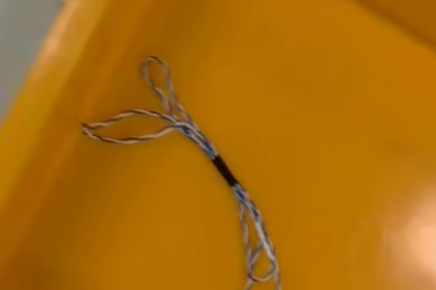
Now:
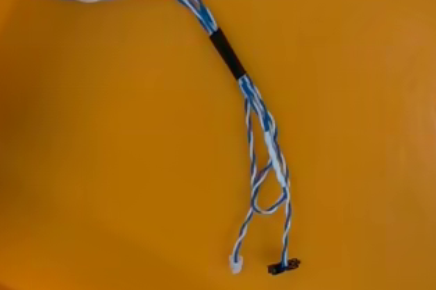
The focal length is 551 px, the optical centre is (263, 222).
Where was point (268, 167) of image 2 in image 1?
[260, 247]
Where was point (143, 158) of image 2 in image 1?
[168, 250]
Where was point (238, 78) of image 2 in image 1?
[232, 186]
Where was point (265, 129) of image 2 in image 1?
[255, 220]
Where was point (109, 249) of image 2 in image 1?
out of view
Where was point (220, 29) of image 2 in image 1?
[219, 155]
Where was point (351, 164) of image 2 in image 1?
[318, 241]
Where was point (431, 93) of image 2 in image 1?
[365, 186]
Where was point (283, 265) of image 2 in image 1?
out of view
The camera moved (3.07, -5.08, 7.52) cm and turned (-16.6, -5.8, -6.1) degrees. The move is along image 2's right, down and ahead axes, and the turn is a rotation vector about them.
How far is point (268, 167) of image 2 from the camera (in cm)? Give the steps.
Same point in image 1: (260, 247)
Lens distortion: small
Corrected for the turn = (260, 247) rotated by (16.6, 5.8, 6.1) degrees = (323, 87)
Parallax in y = 87 − 167 = -80 px
Pixels from centre = 87 − 222 = -135 px
Depth = (focal length × move down − pixels from centre × move ahead) / parallax = (551 × (-5.08) − (-135) × 7.52) / (-80) = (-2799.08 − (-1015.2)) / (-80) = -1783.88 / (-80) = 22.3 cm
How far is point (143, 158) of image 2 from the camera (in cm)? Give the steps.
Same point in image 1: (168, 250)
Lens distortion: small
Corrected for the turn = (168, 250) rotated by (16.6, 5.8, 6.1) degrees = (229, 81)
Parallax in x = 229 − 143 = 86 px
Pixels from centre = 229 − 263 = -34 px
Depth = (focal length × move right − pixels from centre × move ahead) / parallax = (551 × 3.07 − (-34) × 7.52) / 86 = (1691.57 − (-255.68)) / 86 = 1947.25 / 86 = 22.6 cm
